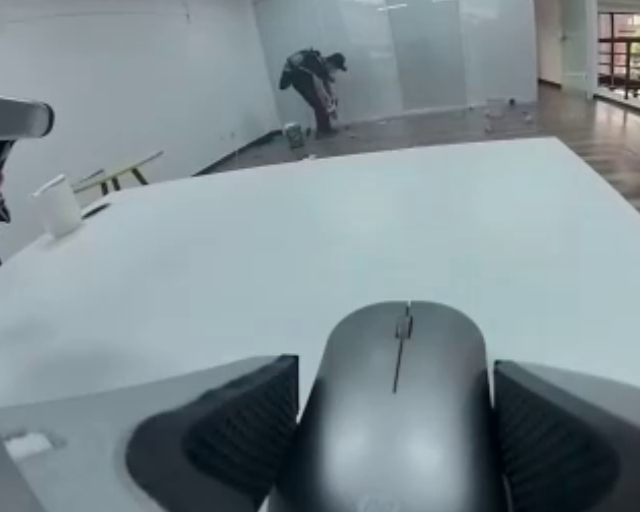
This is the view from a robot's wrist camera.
<question>How far does point column 230, row 17 lie from the point of view of this shot (m)?</question>
<answer>Approximately 3.68 metres</answer>
<question>Can you tell how far point column 401, row 135 is from the camera (m)?</question>
<answer>Approximately 3.26 metres</answer>
<question>Depth-wise, how much farther is point column 141, row 35 than point column 573, row 177 (m)?</question>
<answer>Approximately 2.45 metres</answer>
<question>From the camera's point of view, which is nearer: point column 616, row 147 or point column 523, row 275?</question>
<answer>Point column 523, row 275</answer>
<question>Depth to point column 139, row 11, please. In m, please.</question>
<answer>Approximately 2.56 metres</answer>
